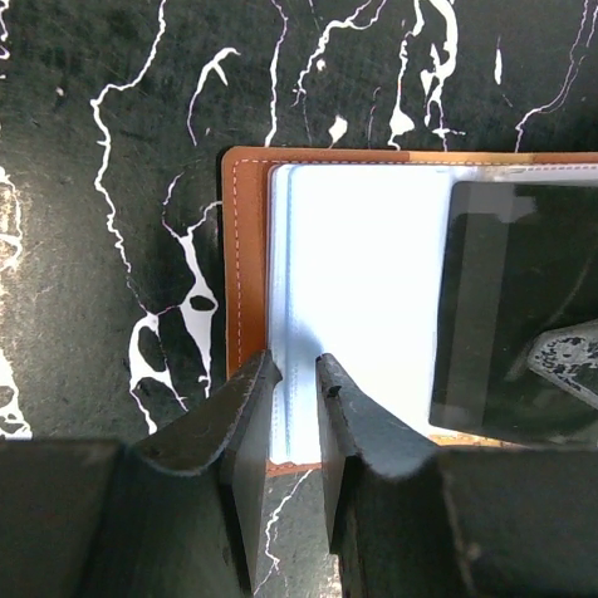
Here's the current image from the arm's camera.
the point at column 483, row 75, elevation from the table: 0 centimetres
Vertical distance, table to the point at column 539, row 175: 2 centimetres
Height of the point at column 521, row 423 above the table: 2 centimetres
